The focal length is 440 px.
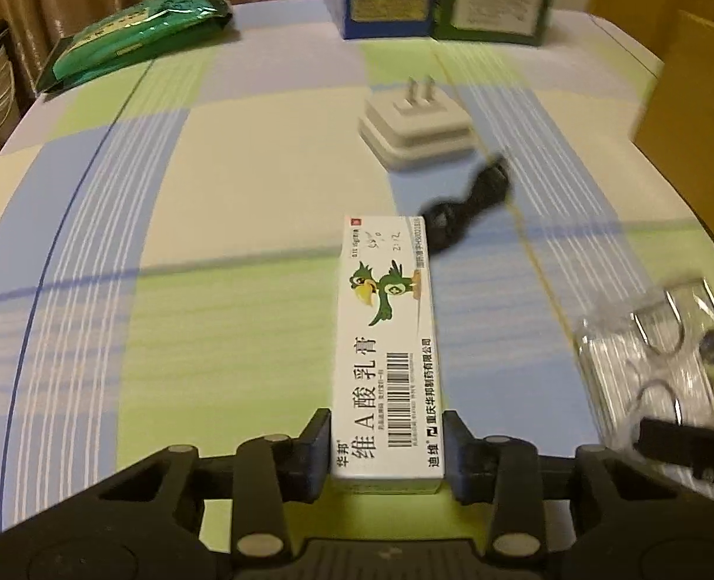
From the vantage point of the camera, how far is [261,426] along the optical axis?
0.171 metres

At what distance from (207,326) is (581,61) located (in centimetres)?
46.5

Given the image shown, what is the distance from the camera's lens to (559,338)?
195mm

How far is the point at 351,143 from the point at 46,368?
23.0 cm

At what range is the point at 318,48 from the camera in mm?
376

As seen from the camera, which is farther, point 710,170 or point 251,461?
point 710,170

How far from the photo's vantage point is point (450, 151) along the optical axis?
10.11 inches

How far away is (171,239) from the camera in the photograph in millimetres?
231

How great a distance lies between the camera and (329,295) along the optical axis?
20.9 centimetres

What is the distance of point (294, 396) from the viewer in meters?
0.179

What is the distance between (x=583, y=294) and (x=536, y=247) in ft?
0.125

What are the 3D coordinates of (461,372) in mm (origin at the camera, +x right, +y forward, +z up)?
(45, 185, -36)

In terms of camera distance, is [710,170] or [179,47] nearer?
[710,170]

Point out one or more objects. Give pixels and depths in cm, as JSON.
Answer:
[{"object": "white box", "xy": [386, 349], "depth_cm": 15.7}]

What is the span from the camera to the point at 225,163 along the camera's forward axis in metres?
0.270

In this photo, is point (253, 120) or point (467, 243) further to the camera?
point (253, 120)

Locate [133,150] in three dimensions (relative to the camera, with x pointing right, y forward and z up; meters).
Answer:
(-0.166, 0.284, 0.104)

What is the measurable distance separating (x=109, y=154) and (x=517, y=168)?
0.965 feet
